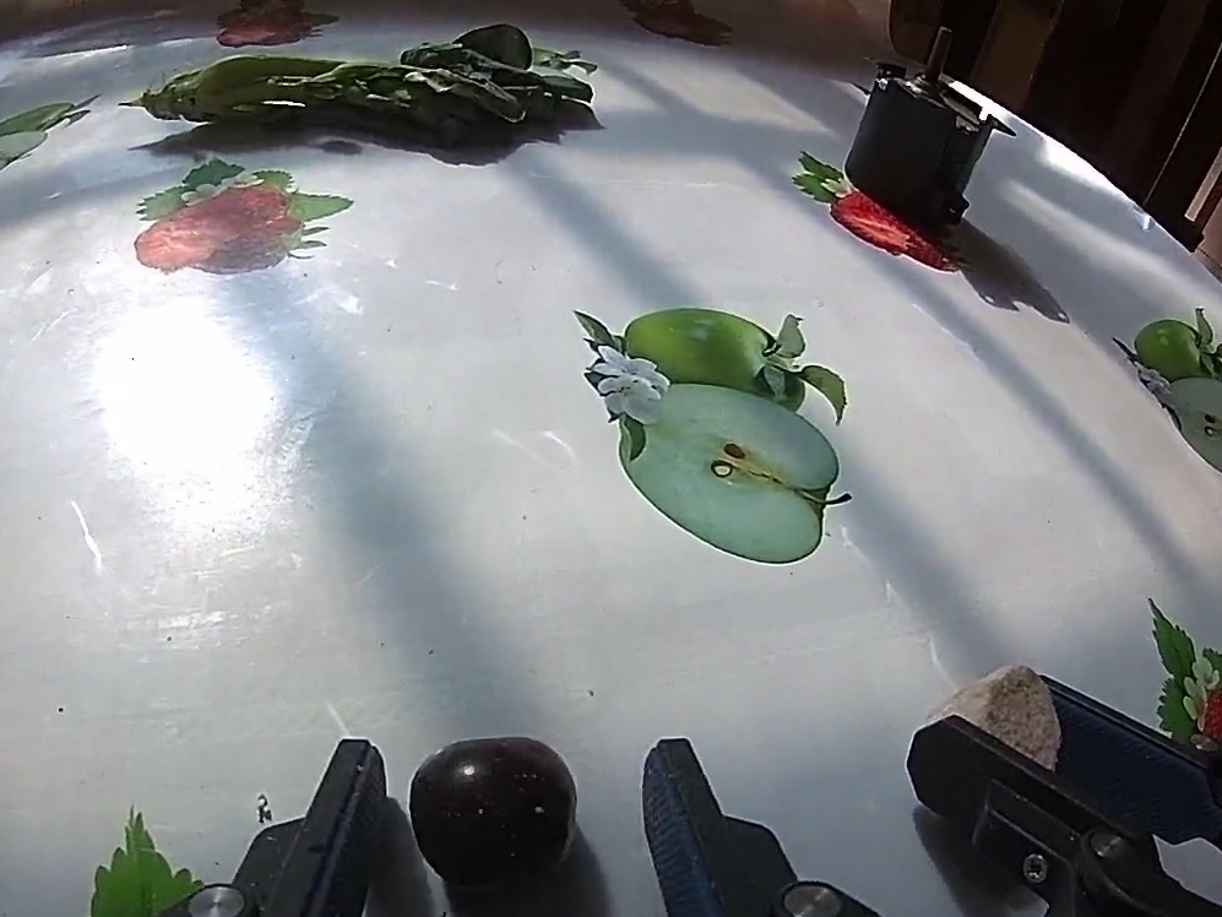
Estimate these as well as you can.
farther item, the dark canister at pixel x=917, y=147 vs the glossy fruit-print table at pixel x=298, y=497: dark canister
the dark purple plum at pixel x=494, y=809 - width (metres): 0.025
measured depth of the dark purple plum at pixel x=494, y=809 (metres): 0.106
